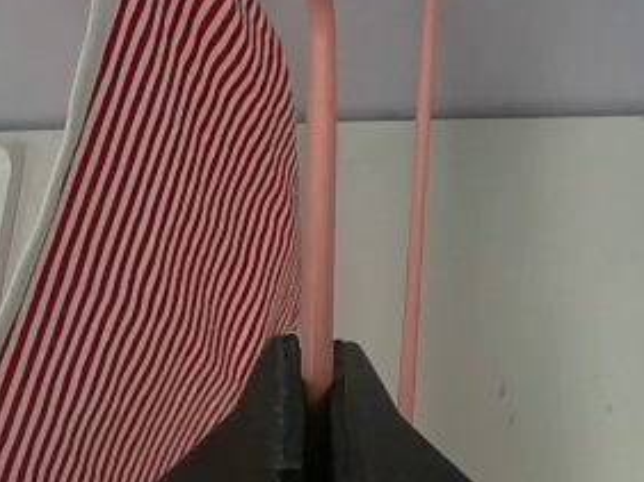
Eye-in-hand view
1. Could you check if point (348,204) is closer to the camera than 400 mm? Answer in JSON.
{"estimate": false}
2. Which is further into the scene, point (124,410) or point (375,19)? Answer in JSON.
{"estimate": "point (375,19)"}
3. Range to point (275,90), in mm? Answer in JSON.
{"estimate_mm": 451}
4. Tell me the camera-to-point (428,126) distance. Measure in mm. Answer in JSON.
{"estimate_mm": 642}
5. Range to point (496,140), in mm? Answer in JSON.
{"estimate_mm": 646}
